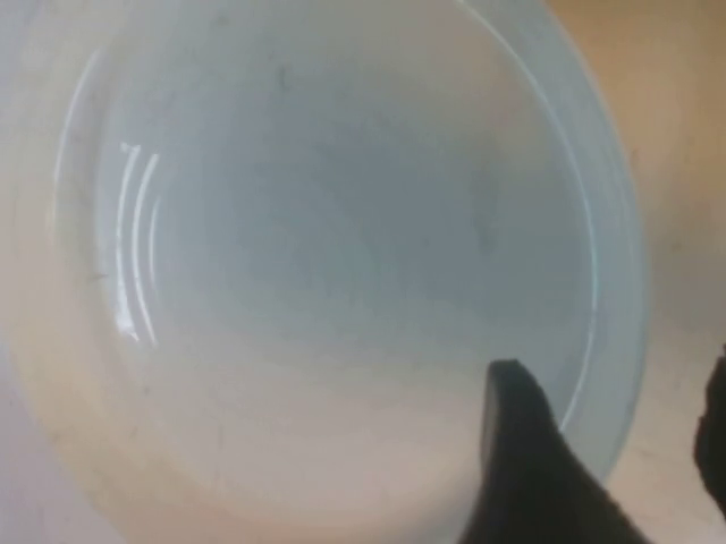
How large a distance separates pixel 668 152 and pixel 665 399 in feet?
0.18

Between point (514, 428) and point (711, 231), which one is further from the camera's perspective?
point (711, 231)

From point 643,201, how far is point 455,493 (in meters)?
0.09

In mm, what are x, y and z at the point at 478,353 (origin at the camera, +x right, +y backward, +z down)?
(32, -175, 19)

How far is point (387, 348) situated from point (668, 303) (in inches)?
2.78

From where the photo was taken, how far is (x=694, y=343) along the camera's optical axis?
0.495ft

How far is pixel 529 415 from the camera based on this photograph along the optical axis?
3.64 inches

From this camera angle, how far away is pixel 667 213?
0.492 feet

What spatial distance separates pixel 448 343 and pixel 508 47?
7.4cm

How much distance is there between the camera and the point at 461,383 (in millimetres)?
178

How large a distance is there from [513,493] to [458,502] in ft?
0.38

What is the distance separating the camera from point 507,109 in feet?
0.53

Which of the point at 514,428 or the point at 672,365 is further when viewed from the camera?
the point at 672,365

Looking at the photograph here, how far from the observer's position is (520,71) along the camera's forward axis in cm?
16.0

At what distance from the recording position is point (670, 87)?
0.477 feet

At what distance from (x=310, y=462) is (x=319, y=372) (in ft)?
0.10

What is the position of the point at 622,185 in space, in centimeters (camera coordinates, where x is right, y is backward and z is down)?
(6.0, -15.3, -2.1)

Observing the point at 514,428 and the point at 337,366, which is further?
the point at 337,366

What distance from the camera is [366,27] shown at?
0.17m

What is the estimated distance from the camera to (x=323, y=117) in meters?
0.18

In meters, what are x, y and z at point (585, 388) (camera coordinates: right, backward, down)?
(0.055, -0.164, 0.026)
